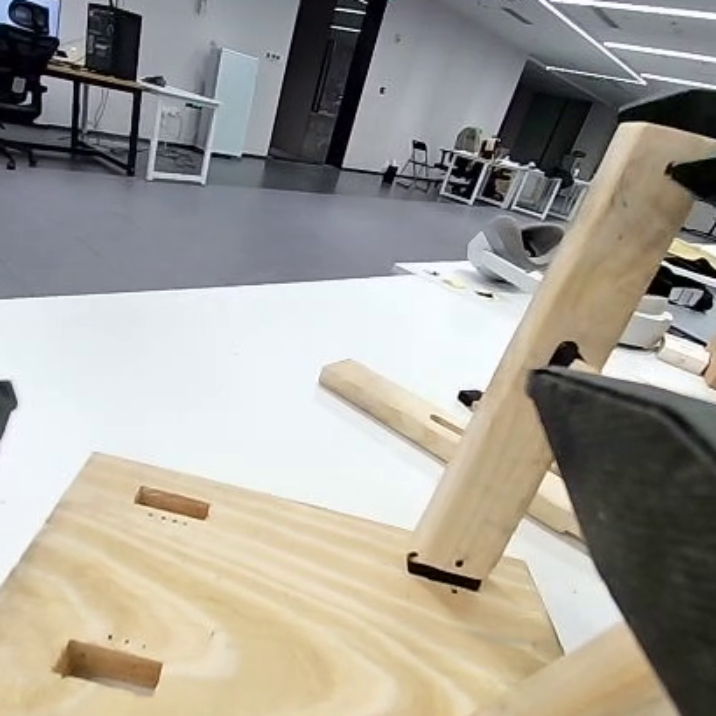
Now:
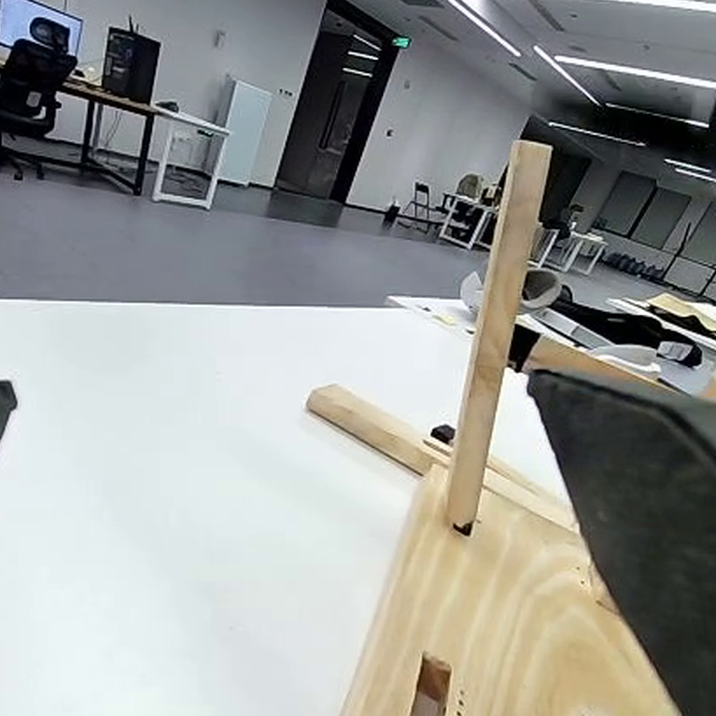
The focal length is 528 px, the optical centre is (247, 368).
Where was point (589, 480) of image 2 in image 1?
on the gripper
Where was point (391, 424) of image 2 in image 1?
[398, 399]
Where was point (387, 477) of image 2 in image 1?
[404, 446]
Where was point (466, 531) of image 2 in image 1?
moved
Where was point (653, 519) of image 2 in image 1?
on the gripper
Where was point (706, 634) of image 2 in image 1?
on the gripper
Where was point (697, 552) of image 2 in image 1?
on the gripper
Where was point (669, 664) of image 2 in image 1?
on the gripper
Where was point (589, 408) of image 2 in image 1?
on the gripper
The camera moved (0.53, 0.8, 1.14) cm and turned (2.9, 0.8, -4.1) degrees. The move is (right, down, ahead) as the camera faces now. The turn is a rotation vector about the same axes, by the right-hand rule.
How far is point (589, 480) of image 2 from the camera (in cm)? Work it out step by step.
Same point in image 1: it moves with the camera, so can't triangulate
Depth by eye ~ 8.0 cm
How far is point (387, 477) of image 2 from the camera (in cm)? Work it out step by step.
Same point in image 1: (404, 446)
Lens distortion: small
Without the rotation = (404, 446) rotated by (-2.9, -0.8, 4.1) degrees = (390, 484)
Shift in y = 484 - 477 = 7 px, too small to triangulate
Depth by eye ~ 41.8 cm
